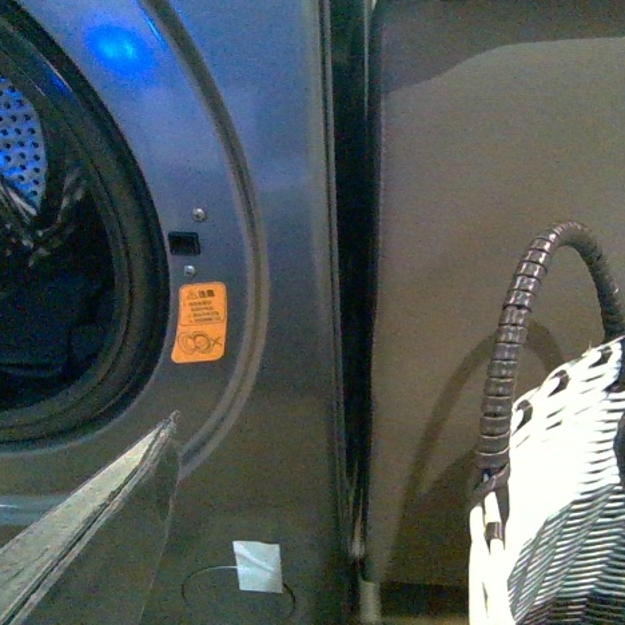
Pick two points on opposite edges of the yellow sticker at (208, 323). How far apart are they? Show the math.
Actual size ~ 3.3 cm
Opposite edges: (178, 323), (226, 323)
Size in pixels = 226 - 178 = 48 px
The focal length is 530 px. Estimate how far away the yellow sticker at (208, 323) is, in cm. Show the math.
Depth = focal length * actual size / size in pixels = 530 * 3.3 / 48 = 36.4 cm
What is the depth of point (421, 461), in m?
0.422
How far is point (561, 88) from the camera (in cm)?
27.6
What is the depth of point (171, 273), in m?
0.330
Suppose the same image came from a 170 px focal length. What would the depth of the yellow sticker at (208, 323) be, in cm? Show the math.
Depth = focal length * actual size / size in pixels = 170 * 3.3 / 48 = 11.7 cm
